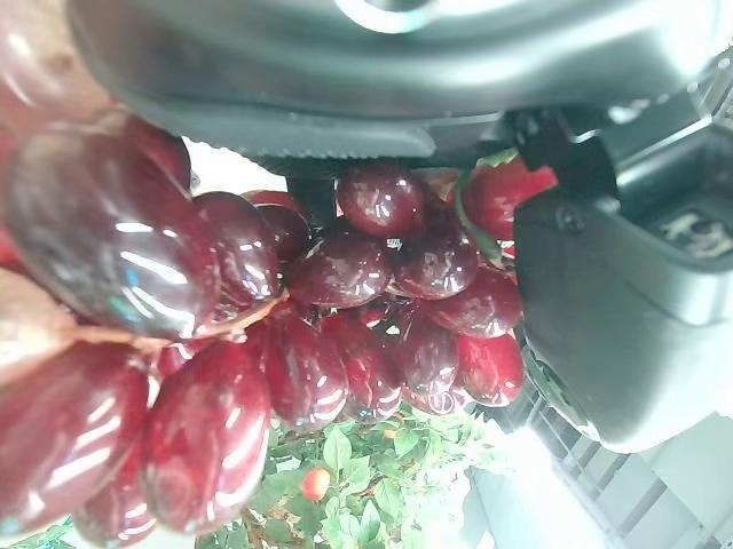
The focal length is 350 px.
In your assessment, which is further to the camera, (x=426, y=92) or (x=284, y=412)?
(x=284, y=412)

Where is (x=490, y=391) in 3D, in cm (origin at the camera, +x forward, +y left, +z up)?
(10.4, -3.2, -3.1)

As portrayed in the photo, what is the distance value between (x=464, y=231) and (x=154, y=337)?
0.072m

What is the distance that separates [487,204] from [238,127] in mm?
61

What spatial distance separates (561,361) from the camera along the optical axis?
0.084m

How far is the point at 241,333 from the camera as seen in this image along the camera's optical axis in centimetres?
8.3

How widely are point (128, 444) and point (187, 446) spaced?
1.1 centimetres

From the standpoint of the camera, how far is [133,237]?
5.8 centimetres

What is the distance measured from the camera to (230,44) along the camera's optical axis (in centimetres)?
4.1

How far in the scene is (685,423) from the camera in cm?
7.0

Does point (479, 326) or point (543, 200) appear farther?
point (479, 326)

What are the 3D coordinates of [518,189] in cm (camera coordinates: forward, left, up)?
(8.5, -3.3, 2.4)

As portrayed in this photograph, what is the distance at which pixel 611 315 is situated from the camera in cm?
6.4

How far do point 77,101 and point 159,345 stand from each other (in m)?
0.047

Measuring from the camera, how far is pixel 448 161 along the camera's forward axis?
8.1 cm

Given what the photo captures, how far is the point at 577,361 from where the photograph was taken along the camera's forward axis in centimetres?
7.9

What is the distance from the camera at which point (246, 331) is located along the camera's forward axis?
8.4cm

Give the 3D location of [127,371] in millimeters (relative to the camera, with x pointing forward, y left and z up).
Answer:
(66, 49, -16)

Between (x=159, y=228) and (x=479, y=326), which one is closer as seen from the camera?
(x=159, y=228)

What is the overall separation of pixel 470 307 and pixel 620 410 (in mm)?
38
